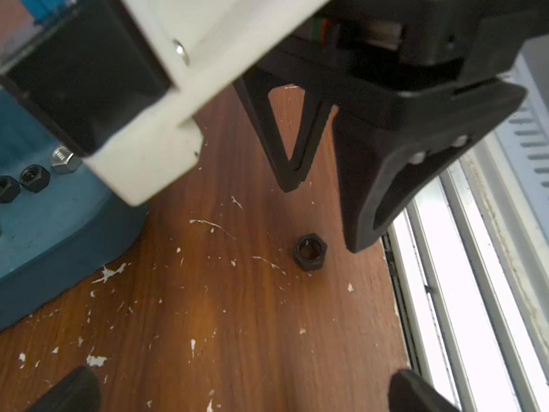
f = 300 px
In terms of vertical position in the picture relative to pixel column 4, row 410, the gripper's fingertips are further up.
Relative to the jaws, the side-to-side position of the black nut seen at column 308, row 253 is 4.8 centimetres right.
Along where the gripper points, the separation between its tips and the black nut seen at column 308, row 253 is 10.9 centimetres.
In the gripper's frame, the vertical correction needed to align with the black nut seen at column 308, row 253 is 3.5 centimetres down.
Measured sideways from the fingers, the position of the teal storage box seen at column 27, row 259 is 11.7 centimetres left.
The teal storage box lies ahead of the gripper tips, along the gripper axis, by 7.4 centimetres.
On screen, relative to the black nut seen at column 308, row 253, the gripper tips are lower.
